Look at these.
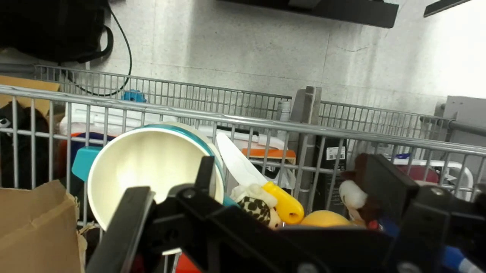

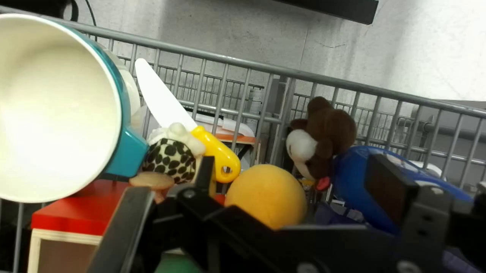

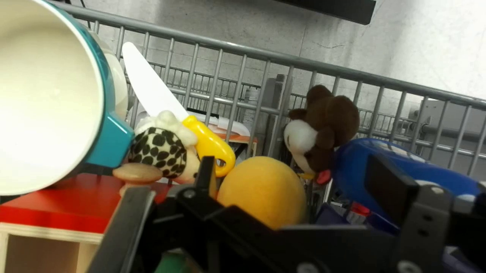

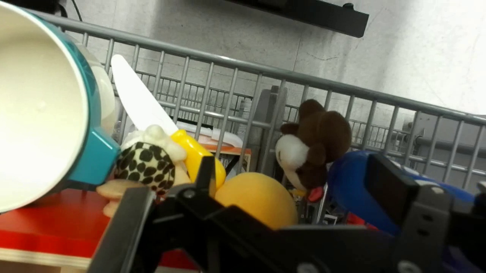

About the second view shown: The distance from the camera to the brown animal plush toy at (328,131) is 21.5cm.
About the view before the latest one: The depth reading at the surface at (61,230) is 15.0cm.
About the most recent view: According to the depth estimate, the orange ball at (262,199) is 19.2cm from the camera.
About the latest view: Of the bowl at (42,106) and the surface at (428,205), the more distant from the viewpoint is the bowl at (42,106).
